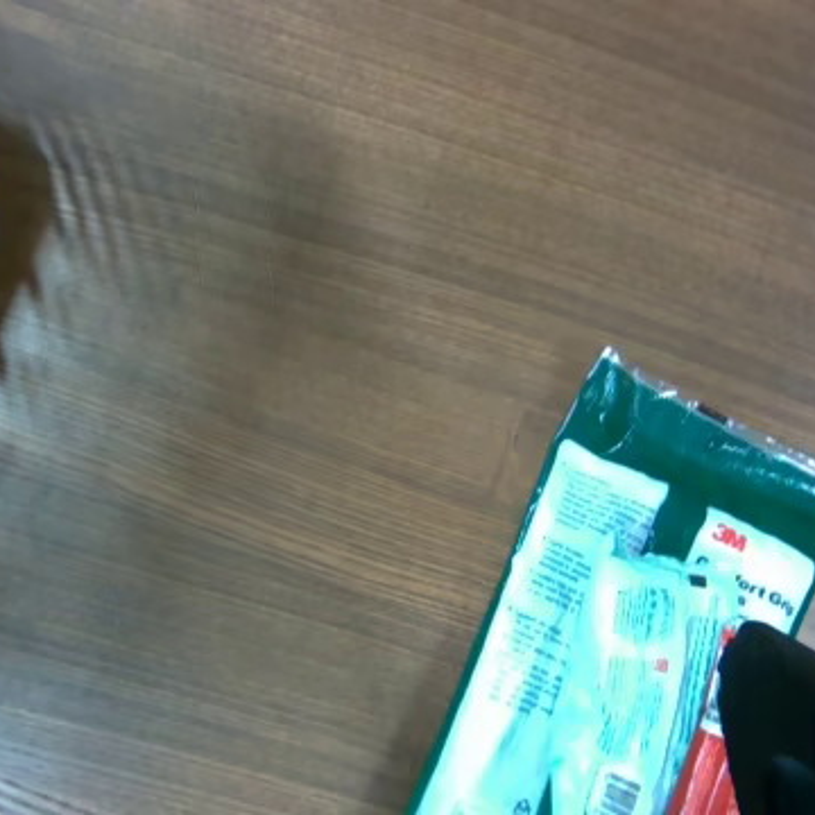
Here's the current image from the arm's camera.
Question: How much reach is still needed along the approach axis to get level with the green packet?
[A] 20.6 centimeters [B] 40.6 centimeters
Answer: A

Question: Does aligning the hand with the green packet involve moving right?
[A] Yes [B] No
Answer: A

